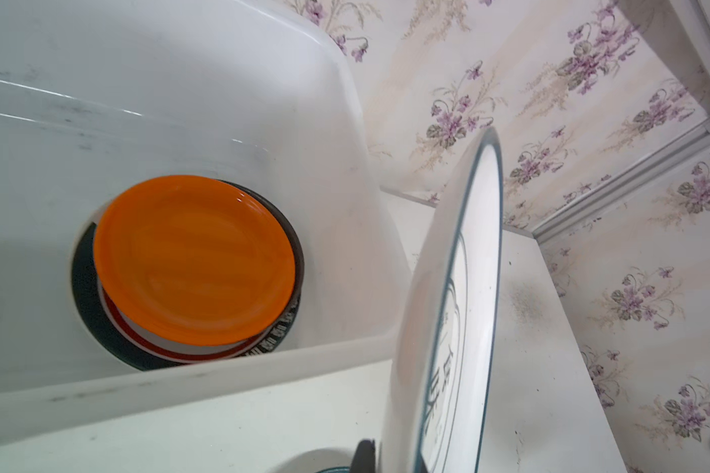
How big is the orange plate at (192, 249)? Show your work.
Physical size ≈ 14.3 cm
Edges: (174, 340), (214, 180)
Size in pixels = √((214 - 174)² + (340 - 180)²) = 165 px
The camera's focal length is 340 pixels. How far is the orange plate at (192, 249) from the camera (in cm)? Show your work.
Distance = focal length · physical size / size in pixels = 340 · 14.3 / 165 = 29.5 cm
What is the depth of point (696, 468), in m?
0.601
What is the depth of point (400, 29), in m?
0.386
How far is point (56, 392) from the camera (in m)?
0.126
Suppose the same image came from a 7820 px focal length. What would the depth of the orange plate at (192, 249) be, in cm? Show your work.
Distance = focal length · physical size / size in pixels = 7820 · 14.3 / 165 = 677.7 cm
